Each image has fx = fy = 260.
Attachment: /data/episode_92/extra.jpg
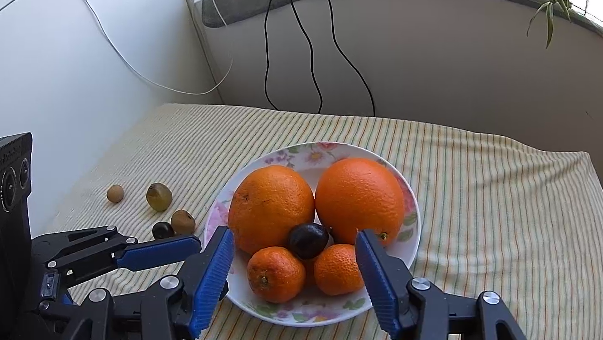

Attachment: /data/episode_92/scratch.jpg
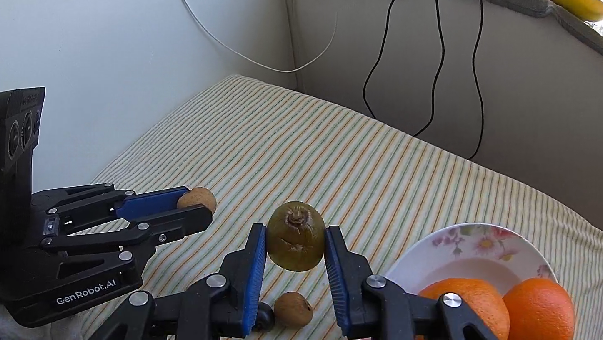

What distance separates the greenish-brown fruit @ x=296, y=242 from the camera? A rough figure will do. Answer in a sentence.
The distance between the lens and the greenish-brown fruit @ x=296, y=242 is 4 inches.

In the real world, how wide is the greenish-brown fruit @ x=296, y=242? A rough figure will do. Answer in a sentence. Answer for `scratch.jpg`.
The estimated width of the greenish-brown fruit @ x=296, y=242 is 1 inch.

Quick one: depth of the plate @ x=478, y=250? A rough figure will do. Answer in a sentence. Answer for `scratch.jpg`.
The plate @ x=478, y=250 is at a depth of 6 inches.

